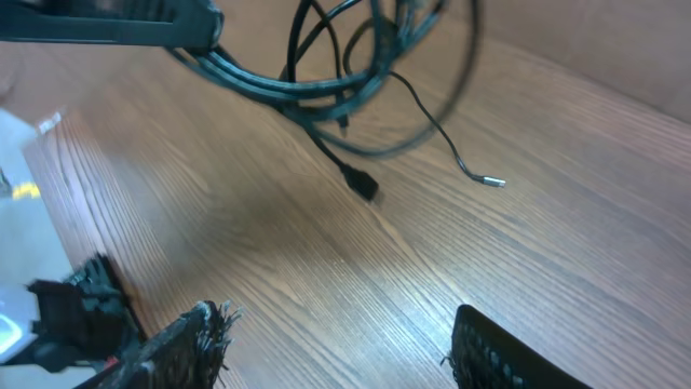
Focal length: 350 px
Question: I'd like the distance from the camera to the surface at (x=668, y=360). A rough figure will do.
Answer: 369 millimeters.

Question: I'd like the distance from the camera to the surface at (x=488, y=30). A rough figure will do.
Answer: 616 millimeters.

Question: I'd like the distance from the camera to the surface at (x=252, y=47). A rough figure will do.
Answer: 741 millimeters.

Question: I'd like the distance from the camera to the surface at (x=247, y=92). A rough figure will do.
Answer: 170 millimeters.

